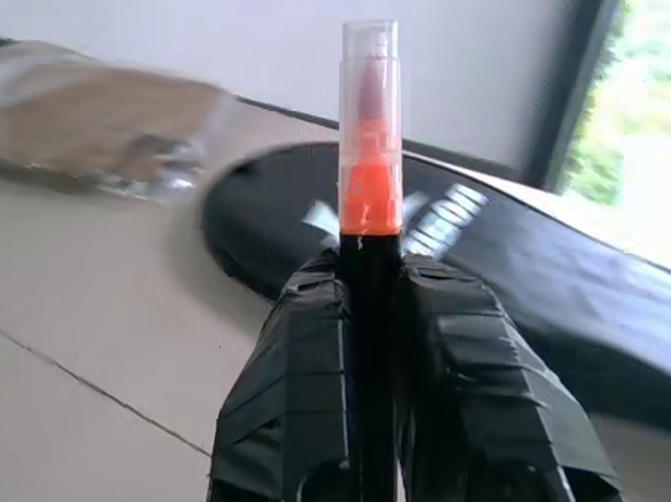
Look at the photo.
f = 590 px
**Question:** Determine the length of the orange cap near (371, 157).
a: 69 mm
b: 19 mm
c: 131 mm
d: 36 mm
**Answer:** d

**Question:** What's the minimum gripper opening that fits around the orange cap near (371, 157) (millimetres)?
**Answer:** 10 mm

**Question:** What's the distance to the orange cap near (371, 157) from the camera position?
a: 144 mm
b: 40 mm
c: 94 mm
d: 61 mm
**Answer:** c

